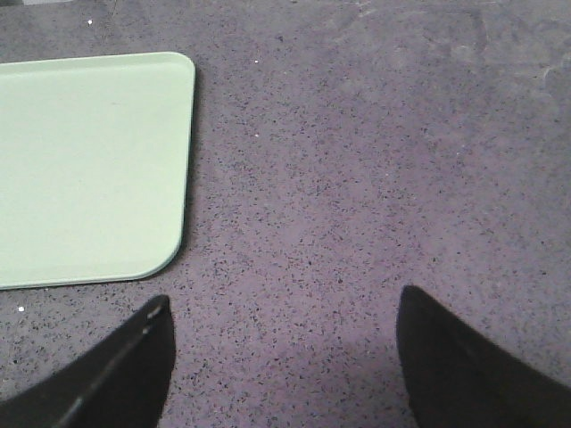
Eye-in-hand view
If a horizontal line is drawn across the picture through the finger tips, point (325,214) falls above it.
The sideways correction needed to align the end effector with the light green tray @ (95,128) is 18.8 cm to the left.
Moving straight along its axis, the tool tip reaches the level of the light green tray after 33.0 cm.
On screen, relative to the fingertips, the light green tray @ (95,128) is higher.
